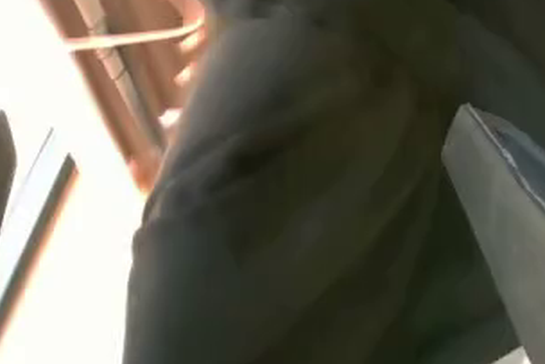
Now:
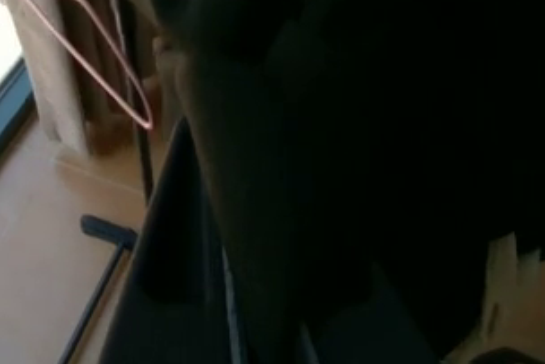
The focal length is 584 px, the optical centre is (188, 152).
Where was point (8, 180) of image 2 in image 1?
[64, 234]
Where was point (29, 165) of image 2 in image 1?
[81, 216]
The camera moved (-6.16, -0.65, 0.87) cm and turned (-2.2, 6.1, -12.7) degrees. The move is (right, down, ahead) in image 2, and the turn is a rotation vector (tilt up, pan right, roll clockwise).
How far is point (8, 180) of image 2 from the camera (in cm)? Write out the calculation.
In image 1: (64, 234)
Lens distortion: small
Corrected for the turn = (64, 234) rotated by (2.2, -6.1, 12.7) degrees = (-15, 177)
Parallax in x = -15 − 8 = -23 px
Pixels from centre = -15 − 188 = -203 px
Depth = (focal length × move right − pixels from centre × move ahead) ÷ parallax = (584 × (-6.16) − (-203) × 0.87) ÷ (-23) = (-3597.44 − (-176.61)) ÷ (-23) = -3420.83 ÷ (-23) = 148.7 cm
